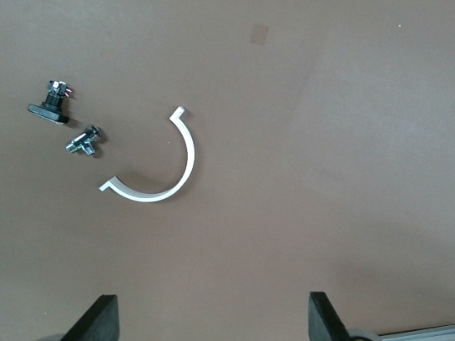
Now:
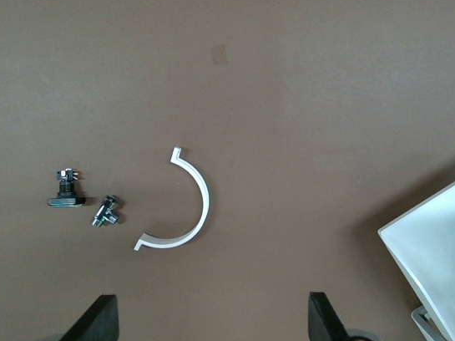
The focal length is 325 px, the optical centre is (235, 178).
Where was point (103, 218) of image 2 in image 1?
[80, 146]
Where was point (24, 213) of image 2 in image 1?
out of view
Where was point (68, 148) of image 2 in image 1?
[71, 61]
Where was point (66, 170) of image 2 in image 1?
[60, 83]
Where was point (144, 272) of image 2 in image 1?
[100, 213]
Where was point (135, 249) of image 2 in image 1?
[100, 189]
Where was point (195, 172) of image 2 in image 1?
[189, 139]
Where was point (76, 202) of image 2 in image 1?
[58, 119]
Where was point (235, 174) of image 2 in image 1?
[227, 156]
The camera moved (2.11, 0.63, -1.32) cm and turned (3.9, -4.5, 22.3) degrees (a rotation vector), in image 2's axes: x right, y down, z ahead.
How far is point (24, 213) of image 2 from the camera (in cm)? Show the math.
In image 1: out of view, so can't triangulate
Depth by eye ≈ 58.2 cm
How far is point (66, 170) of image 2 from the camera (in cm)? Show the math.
In image 1: (60, 83)
Lens distortion: small
Without the rotation = (60, 83) rotated by (-3.9, 4.5, -22.3) degrees = (75, 174)
Parallax in x = 75 - 66 = 9 px, too small to triangulate
Depth by eye ≈ 56.0 cm
